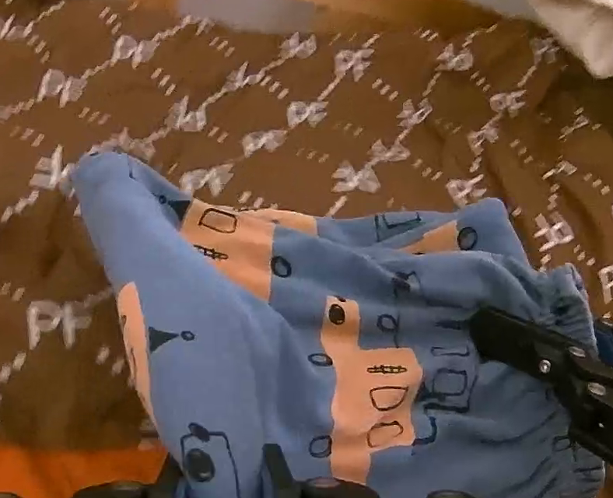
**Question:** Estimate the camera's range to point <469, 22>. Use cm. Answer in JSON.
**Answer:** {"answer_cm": 60.7}

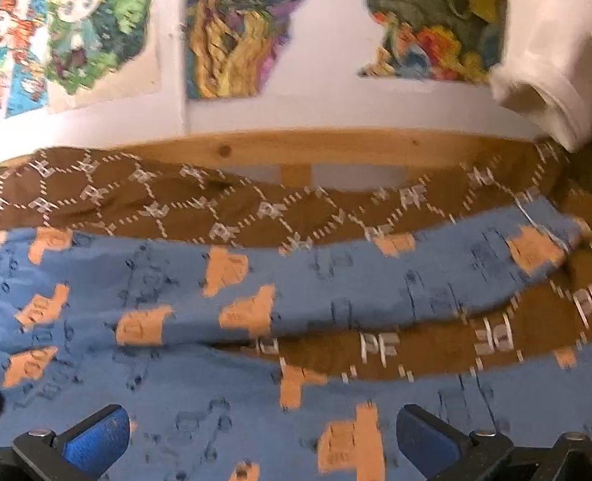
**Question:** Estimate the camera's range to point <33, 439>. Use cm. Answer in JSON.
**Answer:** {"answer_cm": 7.1}

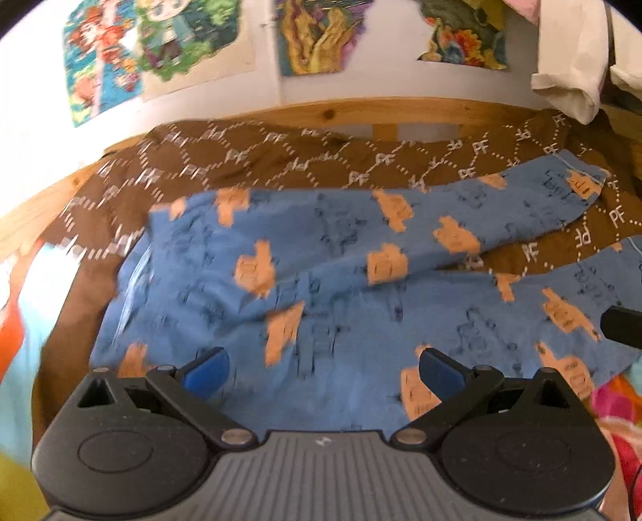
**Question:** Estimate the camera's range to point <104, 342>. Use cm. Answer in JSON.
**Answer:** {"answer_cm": 18.0}

